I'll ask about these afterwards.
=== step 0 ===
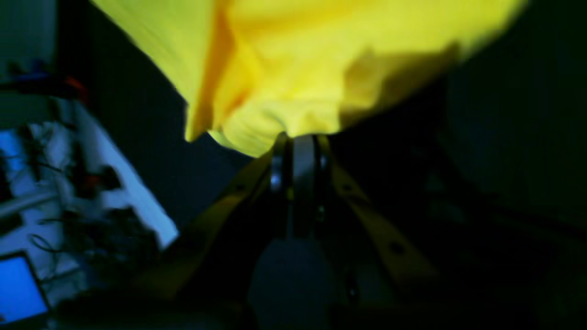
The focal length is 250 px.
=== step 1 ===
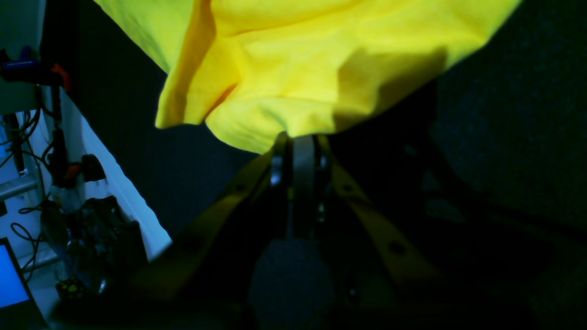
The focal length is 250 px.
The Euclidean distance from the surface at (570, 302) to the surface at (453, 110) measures eleven centimetres.
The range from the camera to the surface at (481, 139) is thirteen centimetres.
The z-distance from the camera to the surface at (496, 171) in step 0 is twelve centimetres.
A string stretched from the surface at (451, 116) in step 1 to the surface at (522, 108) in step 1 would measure three centimetres.
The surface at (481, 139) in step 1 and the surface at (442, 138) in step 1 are two centimetres apart.
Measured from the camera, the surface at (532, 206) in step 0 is twelve centimetres away.
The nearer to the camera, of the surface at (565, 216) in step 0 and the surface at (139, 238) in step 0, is the surface at (565, 216) in step 0.
